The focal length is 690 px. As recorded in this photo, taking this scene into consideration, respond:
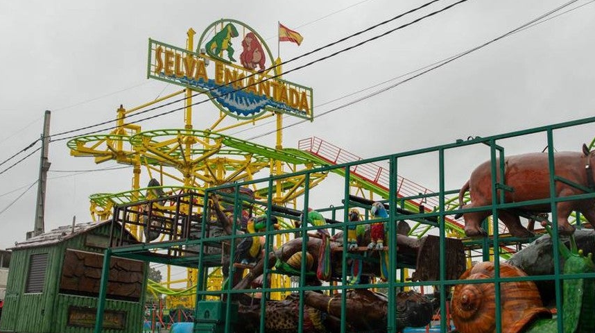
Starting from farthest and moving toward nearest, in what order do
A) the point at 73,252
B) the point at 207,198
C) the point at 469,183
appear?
the point at 73,252
the point at 207,198
the point at 469,183

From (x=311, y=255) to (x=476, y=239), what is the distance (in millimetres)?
2415

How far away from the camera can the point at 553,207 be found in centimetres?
746

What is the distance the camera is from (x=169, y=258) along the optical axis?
42.9 ft

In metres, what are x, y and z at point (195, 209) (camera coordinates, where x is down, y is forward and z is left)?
(1.12, 17.80, 2.63)

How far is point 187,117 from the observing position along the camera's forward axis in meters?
36.5

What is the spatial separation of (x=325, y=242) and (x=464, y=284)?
2.61 metres

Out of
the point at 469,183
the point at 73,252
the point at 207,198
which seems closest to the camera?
the point at 469,183

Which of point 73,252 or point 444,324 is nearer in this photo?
point 444,324

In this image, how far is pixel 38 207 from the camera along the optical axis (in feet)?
77.2

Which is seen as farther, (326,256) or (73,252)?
(73,252)

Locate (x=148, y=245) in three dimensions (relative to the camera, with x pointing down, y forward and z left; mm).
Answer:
(1404, 12192, 2642)

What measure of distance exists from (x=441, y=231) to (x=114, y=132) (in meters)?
26.9

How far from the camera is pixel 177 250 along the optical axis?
1253cm

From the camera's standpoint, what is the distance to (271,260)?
422 inches

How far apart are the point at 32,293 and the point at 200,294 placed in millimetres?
5472

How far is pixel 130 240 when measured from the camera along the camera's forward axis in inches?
515

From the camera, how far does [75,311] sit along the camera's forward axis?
14563mm

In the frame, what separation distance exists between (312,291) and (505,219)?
2.86 m

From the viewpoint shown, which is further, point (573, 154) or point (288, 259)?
point (288, 259)

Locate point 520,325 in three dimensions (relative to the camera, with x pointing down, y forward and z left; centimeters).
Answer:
(177, 767, -249)

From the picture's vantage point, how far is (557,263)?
7.21m

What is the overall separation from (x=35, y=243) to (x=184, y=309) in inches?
750
